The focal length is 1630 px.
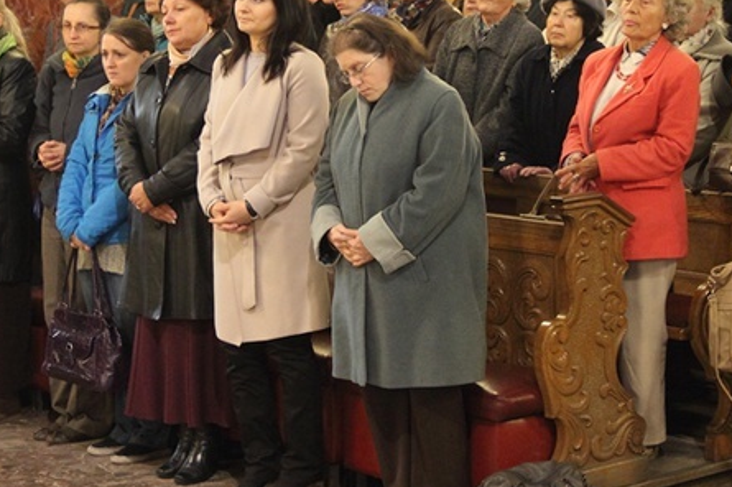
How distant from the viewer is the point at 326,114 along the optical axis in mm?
5460

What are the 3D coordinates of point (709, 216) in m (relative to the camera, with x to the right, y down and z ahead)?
(1.26, -0.10, 5.91)

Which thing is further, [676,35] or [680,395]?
[680,395]

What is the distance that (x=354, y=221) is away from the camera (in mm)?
5061

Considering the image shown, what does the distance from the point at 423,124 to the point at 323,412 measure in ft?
4.13

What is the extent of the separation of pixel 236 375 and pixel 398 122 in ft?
3.84

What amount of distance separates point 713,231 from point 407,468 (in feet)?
5.09

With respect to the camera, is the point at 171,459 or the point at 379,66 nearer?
the point at 379,66

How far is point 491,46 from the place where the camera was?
651cm

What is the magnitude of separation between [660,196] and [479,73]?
137 cm

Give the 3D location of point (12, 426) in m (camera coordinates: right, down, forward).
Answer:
(-1.46, 0.76, 6.80)

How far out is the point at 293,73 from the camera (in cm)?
542

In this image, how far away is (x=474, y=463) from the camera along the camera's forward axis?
524cm

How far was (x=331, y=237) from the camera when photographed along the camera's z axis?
506cm

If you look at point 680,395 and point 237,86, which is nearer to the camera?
point 237,86

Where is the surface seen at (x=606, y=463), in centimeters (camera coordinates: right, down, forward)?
(80, 73, 538)

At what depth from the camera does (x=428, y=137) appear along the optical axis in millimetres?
4944

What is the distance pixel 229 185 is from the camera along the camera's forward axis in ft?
17.9

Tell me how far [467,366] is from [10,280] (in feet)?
8.27

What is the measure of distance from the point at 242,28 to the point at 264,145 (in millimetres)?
406

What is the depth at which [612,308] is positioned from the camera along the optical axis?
17.5ft
